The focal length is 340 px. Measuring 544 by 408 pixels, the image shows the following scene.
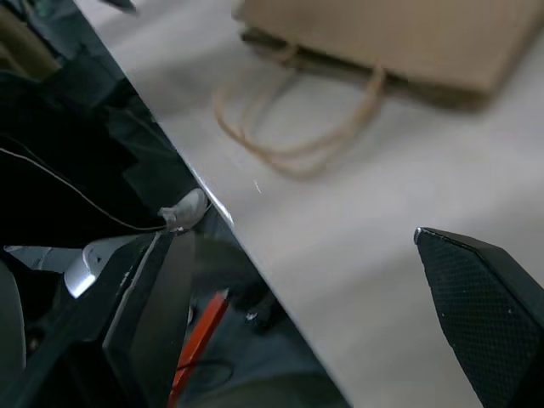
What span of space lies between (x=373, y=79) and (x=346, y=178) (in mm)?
66

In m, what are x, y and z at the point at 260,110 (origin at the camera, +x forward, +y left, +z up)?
(0.251, 0.006, 0.071)

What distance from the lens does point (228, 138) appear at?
24.8cm

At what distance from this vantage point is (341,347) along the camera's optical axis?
0.473 feet

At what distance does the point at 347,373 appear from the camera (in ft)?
0.444

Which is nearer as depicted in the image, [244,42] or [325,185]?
[325,185]

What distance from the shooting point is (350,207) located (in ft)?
0.613

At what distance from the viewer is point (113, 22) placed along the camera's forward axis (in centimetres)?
42.1

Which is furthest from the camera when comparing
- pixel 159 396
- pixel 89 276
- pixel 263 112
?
pixel 89 276

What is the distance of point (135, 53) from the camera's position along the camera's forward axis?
0.363 m

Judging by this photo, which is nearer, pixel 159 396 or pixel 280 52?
pixel 159 396

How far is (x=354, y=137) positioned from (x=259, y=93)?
0.092 meters

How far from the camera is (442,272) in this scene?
0.087m

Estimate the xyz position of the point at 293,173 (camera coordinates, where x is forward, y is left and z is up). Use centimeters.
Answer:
(21.2, -1.6, 2.0)

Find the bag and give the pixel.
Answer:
(399, 42)

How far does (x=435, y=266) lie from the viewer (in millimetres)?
91

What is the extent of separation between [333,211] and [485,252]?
0.384 feet

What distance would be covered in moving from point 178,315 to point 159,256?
1.7 cm
